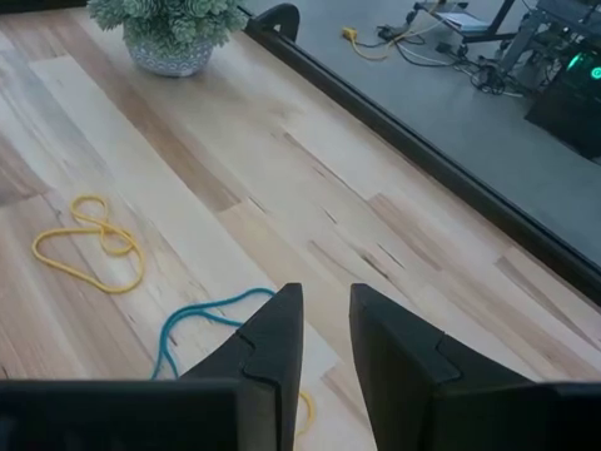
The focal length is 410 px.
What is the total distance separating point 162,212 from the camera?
32.0cm

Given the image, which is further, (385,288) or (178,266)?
(385,288)

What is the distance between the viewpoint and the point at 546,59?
260.7 centimetres

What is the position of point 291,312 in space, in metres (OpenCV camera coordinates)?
(-0.002, 0.018, 0.086)

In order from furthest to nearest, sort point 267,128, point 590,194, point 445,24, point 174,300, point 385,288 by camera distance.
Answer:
point 445,24 > point 590,194 > point 267,128 > point 385,288 > point 174,300

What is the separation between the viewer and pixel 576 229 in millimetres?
1882

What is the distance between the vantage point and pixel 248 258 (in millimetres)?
310

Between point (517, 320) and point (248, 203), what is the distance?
239 millimetres

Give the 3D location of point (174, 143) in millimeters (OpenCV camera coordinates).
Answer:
(-117, -76, 376)

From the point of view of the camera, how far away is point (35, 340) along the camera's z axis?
0.769 ft

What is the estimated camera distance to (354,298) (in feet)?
0.33

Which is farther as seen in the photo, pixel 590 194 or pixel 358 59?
pixel 358 59

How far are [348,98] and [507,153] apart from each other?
2004 millimetres

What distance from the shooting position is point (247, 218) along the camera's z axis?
1.101 ft

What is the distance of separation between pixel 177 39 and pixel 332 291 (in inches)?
10.50

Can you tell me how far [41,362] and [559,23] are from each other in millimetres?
2906

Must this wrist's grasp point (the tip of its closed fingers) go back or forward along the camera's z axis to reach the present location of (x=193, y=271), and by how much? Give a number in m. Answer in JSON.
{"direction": "forward", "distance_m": 0.182}

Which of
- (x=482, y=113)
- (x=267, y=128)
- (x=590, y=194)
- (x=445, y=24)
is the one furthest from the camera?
(x=445, y=24)

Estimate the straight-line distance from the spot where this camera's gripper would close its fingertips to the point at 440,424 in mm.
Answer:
54

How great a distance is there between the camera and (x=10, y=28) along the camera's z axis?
0.44 metres

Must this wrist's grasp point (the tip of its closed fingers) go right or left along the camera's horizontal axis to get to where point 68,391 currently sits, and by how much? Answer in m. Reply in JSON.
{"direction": "left", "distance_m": 0.027}

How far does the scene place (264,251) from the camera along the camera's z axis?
318 mm

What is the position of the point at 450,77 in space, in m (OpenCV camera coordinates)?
(0.960, -0.955, 2.652)

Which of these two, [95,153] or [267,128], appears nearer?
[95,153]

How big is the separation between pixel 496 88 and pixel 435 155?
264.3cm

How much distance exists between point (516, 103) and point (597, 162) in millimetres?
581

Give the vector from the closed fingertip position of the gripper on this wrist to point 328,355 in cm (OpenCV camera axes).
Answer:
(1.1, 6.8, 16.4)
